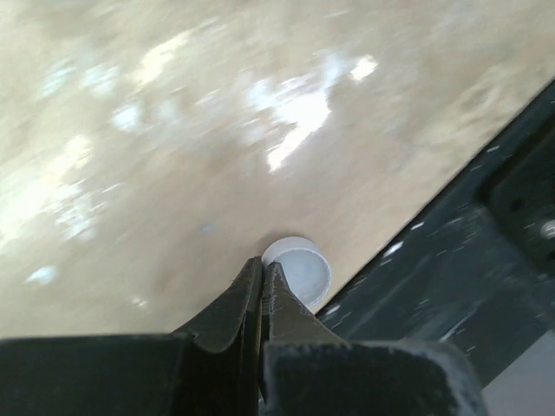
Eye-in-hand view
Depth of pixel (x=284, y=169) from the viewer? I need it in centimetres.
I'd estimate 14.7 cm.
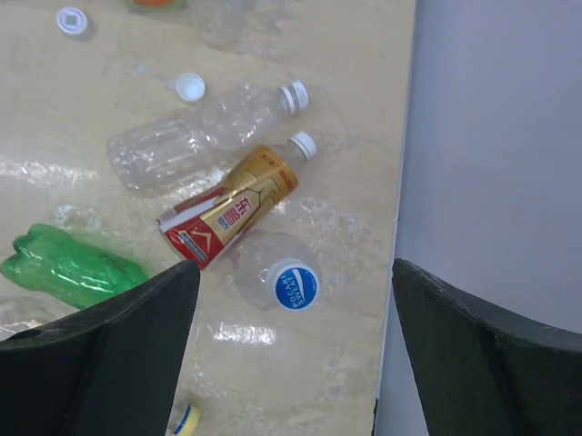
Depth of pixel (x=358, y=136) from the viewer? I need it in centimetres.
I'd estimate 44.7 cm.
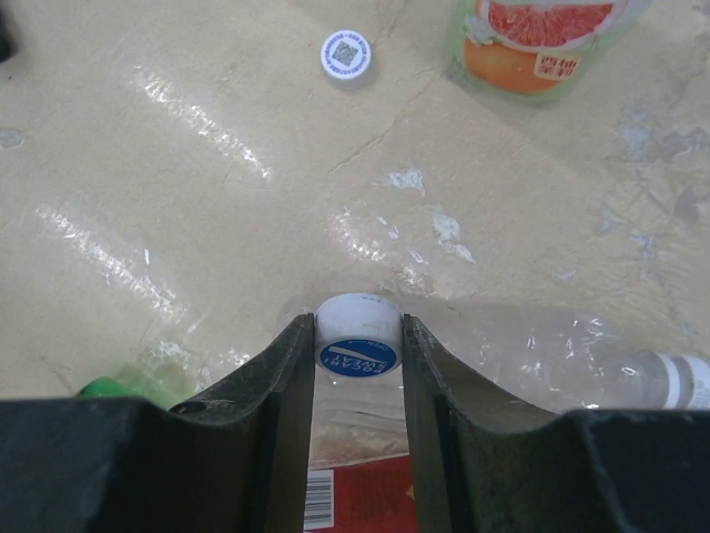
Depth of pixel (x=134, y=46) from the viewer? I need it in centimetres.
I'd estimate 26.2 cm.
